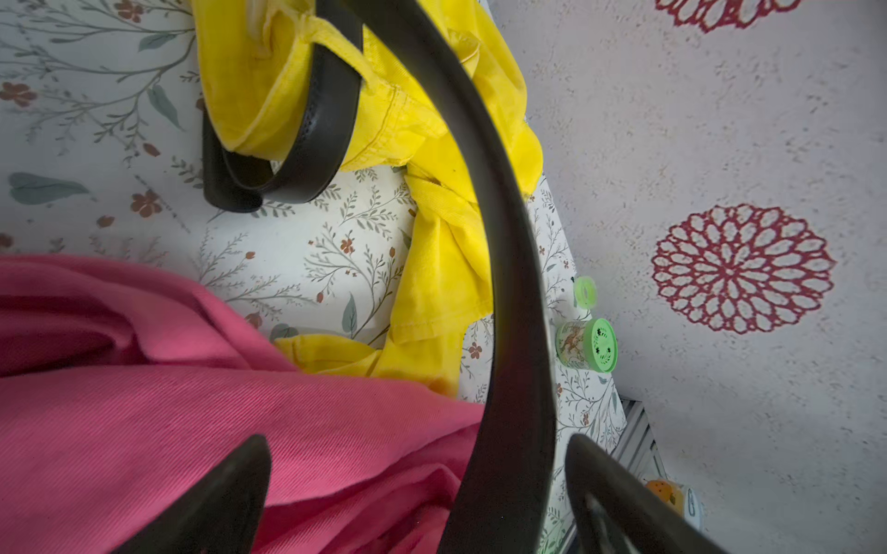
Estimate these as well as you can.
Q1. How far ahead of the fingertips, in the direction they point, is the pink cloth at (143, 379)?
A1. roughly 43 millimetres

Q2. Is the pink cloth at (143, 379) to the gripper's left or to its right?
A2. left

